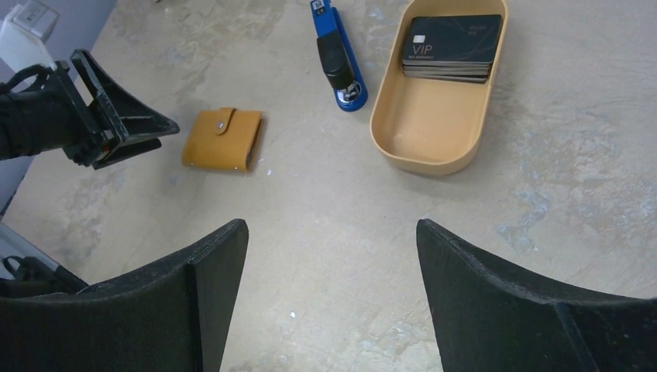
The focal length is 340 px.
Suppose the oval tan tray near (x=430, y=111) moved straight down the image without any sideways drift. Would it end up in the left half of the frame? -> no
To keep a napkin apart from the oval tan tray near (x=430, y=111), which side of the photo, left or right, should it be placed on? -> left
